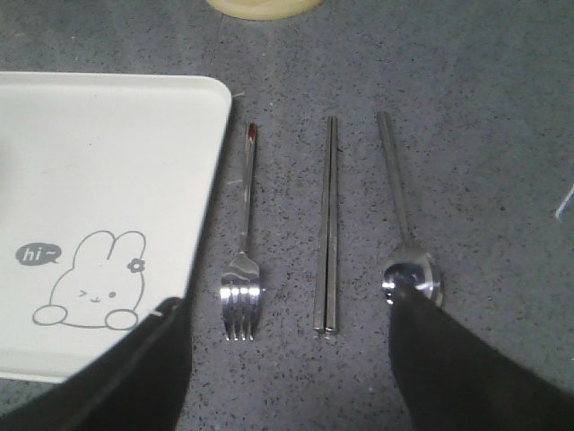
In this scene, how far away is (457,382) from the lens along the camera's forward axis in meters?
0.08

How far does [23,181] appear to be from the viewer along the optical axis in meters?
0.35

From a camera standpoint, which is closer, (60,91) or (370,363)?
(370,363)

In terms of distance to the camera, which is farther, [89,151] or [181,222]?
[89,151]

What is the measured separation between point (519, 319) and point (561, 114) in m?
0.19

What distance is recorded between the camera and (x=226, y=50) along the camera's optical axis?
0.44 metres

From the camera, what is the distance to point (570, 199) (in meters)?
0.31

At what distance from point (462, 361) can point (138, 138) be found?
0.34m

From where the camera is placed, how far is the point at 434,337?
0.289 feet

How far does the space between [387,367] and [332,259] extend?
7.4cm

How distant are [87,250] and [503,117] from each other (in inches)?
13.32

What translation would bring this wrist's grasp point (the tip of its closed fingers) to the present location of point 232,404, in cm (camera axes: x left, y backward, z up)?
(3.1, -12.9, -7.8)

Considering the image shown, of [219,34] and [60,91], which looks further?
[219,34]

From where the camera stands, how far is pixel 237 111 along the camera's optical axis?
0.39m

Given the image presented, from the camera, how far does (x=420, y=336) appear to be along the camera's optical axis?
0.313ft

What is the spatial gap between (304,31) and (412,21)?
110mm

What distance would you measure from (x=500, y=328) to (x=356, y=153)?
0.16m

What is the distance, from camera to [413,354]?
10.1 centimetres

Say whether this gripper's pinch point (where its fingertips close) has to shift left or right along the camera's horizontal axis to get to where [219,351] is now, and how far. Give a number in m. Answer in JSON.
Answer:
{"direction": "left", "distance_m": 0.041}

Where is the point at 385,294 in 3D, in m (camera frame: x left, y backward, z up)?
(-0.064, -0.279, -0.056)

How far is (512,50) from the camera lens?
1.372ft

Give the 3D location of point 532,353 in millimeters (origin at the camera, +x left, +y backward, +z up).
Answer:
(-141, -253, -84)

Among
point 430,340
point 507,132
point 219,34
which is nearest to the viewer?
point 430,340

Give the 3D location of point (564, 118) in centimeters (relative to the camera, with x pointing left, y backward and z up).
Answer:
(-22.8, -36.2, 7.0)

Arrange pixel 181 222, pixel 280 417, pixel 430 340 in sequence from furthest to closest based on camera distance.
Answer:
1. pixel 181 222
2. pixel 280 417
3. pixel 430 340

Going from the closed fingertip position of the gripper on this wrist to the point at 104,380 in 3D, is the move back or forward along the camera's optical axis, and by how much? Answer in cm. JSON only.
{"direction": "back", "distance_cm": 4.1}

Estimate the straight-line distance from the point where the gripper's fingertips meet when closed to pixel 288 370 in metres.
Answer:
0.15
